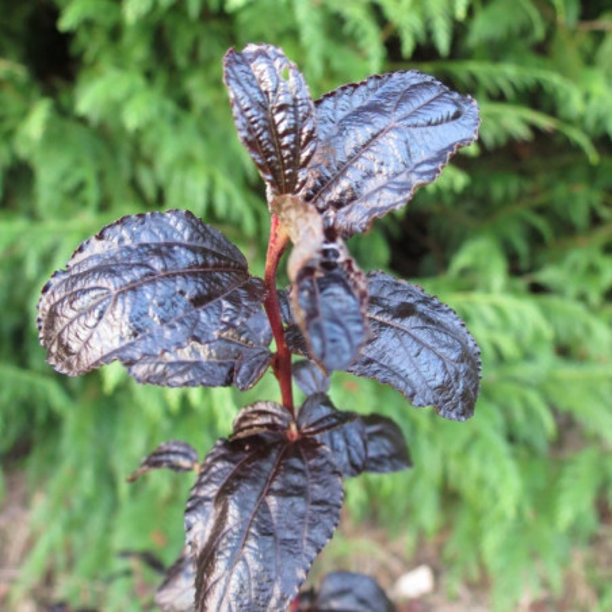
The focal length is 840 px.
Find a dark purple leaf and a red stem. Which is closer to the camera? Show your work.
Dark purple leaf: at (144, 291), depth ≈ 23.0 cm
Red stem: at (275, 313), depth ≈ 25.4 cm
Depths: 23.0 < 25.4
Answer: dark purple leaf
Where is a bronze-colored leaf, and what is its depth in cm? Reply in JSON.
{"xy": [383, 145], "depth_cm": 23.9}
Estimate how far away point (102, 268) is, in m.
0.23
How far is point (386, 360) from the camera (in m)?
0.25
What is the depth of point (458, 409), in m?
0.24
